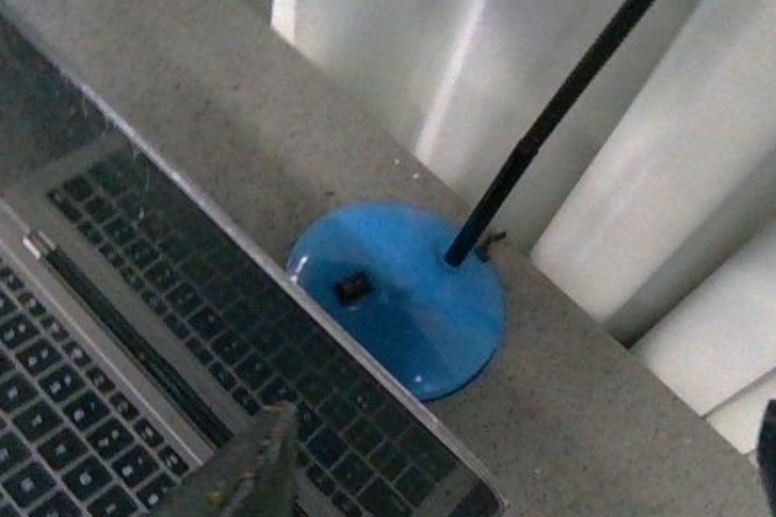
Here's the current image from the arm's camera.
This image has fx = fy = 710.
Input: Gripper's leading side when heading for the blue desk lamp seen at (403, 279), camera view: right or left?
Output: Left
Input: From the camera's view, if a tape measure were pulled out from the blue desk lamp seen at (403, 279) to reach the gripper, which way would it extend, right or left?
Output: Right
